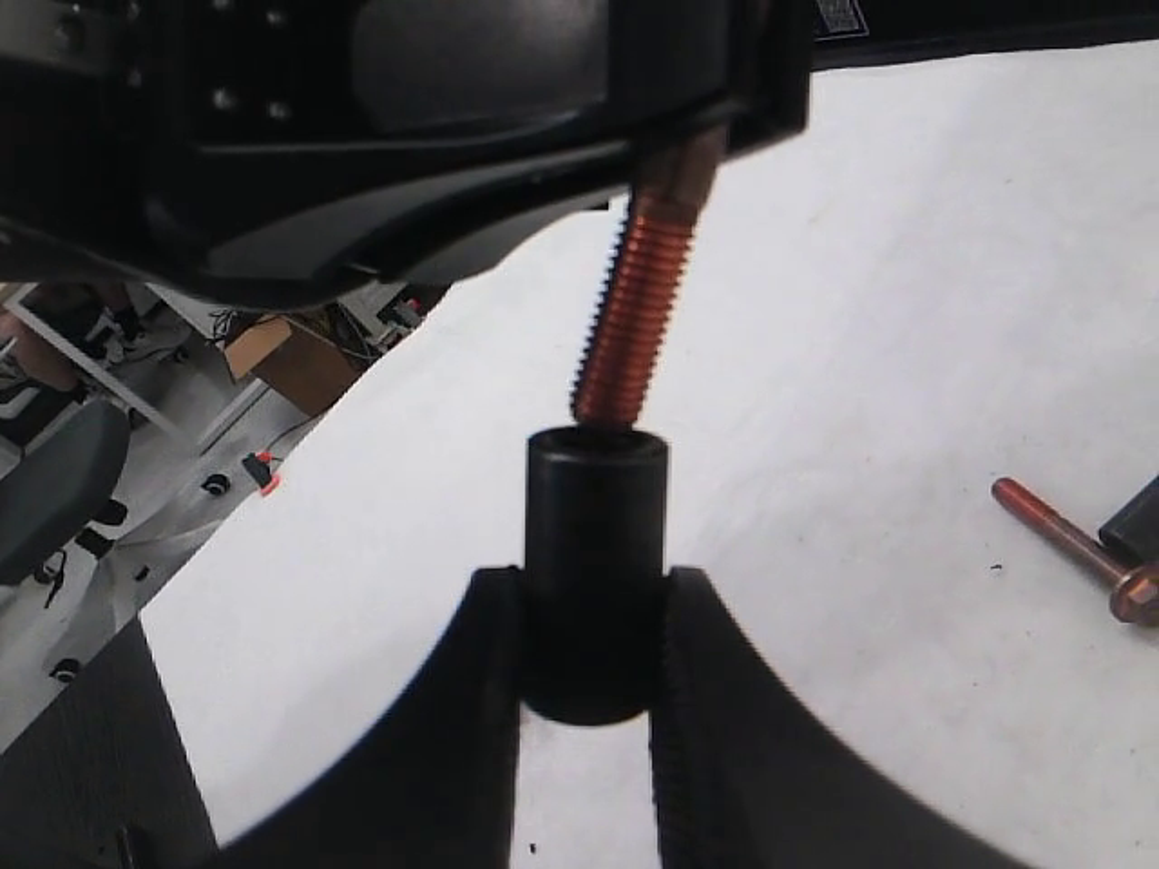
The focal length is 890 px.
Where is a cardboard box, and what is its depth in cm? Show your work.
Pixel: (296, 361)
Endpoints: (277, 390), (308, 331)
Apparent size = sqrt((308 - 277)^2 + (390 - 331)^2) = 67 px
Physical size: about 18.1 cm
Depth = focal length * physical size / apparent size = 890 * 18.1 / 67 = 240.4 cm
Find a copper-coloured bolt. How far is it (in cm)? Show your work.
Pixel: (674, 185)
Endpoints: (596, 427), (687, 144)
Apparent size = sqrt((687 - 596)^2 + (427 - 144)^2) = 297 px
Physical size: about 3.6 cm
Depth = focal length * physical size / apparent size = 890 * 3.6 / 297 = 10.8 cm
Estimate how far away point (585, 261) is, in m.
0.631
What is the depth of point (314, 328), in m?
2.297
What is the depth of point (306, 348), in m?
2.281
